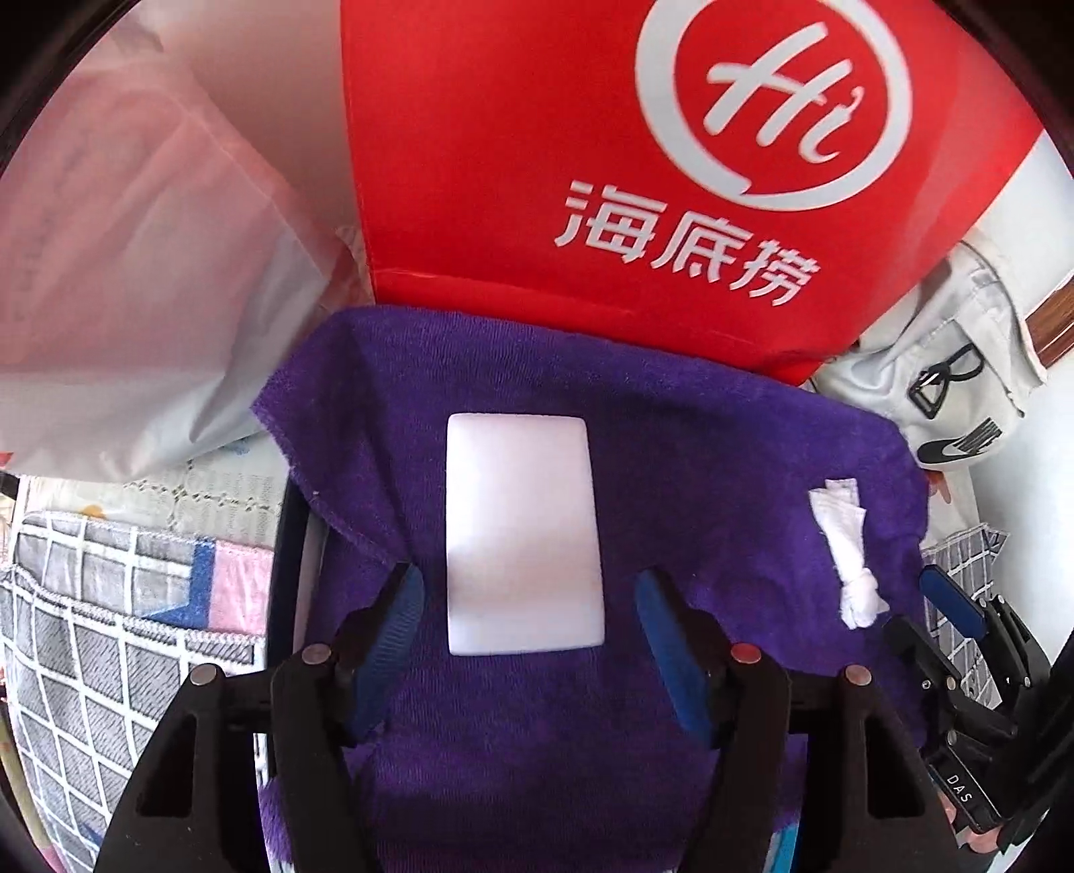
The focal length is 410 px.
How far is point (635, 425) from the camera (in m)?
0.177
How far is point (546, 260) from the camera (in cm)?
12.7
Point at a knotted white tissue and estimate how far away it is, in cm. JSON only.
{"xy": [846, 538], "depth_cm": 18.0}
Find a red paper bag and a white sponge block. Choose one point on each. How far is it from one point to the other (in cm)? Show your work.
Red paper bag: pixel (538, 168), depth ≈ 9.3 cm
White sponge block: pixel (524, 531), depth ≈ 12.9 cm
Difference in the image plane ≈ 10.3 cm
Depth difference = 12.9 - 9.3 = 3.6 cm
Straight-line distance = √(difference in the image plane² + depth difference²) = √(10.3² + 3.6²) = 10.9 cm
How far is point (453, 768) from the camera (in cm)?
12.1
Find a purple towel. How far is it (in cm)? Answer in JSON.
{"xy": [705, 457], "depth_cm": 18.3}
